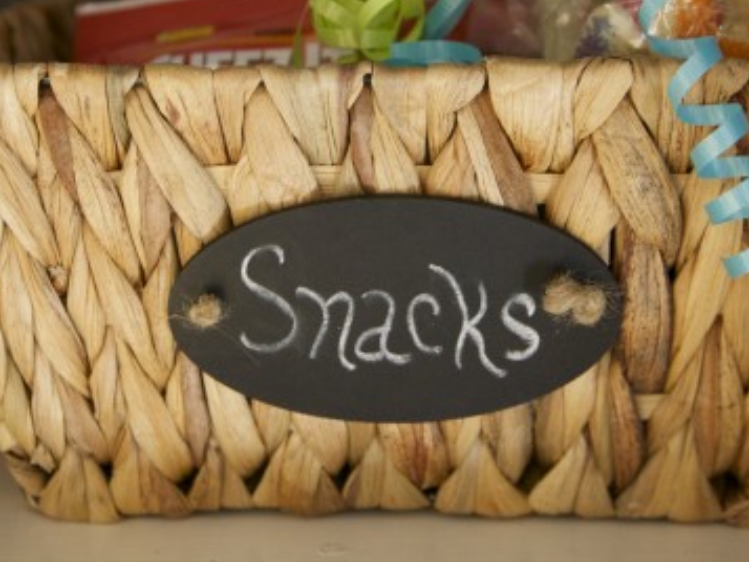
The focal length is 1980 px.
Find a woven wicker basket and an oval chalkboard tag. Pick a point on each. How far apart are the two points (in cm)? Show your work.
Woven wicker basket: at (517, 135), depth: about 48.8 cm
Oval chalkboard tag: at (393, 309), depth: about 49.9 cm
Difference across the image: about 5.3 cm
Depth difference = 49.9 - 48.8 = 1.1 cm
Total distance = sqrt(difference across the image^2 + depth difference^2) = sqrt(5.3^2 + 1.1^2) = 5.4 cm
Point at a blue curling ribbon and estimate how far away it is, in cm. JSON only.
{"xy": [691, 51], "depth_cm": 47.8}
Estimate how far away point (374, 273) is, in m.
0.495
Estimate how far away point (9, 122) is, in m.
0.494
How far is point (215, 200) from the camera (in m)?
0.496
